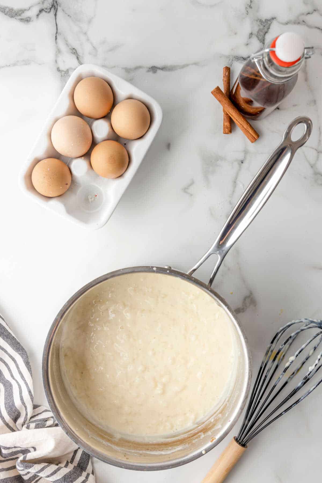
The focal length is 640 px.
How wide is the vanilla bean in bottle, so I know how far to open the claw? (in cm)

5.4 cm

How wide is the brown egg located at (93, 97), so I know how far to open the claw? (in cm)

4.5 cm

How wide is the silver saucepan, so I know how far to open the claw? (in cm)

19.9 cm

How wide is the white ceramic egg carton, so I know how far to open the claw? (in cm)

11.3 cm

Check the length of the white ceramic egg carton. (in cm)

16.3 cm

